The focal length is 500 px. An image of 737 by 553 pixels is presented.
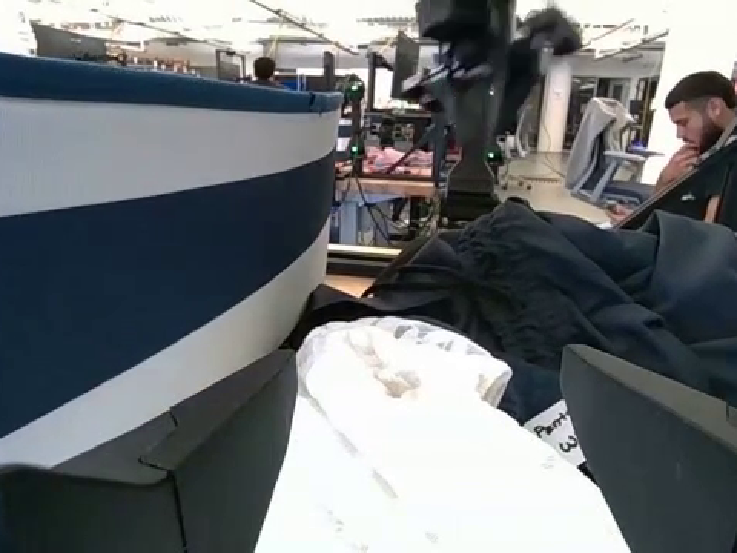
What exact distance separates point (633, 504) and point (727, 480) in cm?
2.3

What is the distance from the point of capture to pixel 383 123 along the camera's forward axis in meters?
2.700

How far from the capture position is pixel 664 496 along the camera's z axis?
0.072 meters

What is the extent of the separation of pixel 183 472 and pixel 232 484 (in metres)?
0.015

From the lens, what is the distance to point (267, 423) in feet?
0.285

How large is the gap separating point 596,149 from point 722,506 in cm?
308.1

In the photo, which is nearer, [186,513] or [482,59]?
[186,513]

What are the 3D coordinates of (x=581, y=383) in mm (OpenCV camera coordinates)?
(43, 22, 99)

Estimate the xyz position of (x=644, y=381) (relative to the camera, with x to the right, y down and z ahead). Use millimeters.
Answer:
(46, 18, 81)

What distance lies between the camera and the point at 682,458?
6.8 cm

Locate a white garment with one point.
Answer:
(413,430)

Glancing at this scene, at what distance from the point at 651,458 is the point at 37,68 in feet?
0.539

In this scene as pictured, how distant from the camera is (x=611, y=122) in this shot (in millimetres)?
2680

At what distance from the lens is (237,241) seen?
236 millimetres

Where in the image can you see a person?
[690, 125]

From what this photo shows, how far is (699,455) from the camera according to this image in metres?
0.064

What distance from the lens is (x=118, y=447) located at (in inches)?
2.58

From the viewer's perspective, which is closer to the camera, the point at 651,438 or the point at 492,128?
the point at 651,438

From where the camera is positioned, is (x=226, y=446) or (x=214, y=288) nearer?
(x=226, y=446)
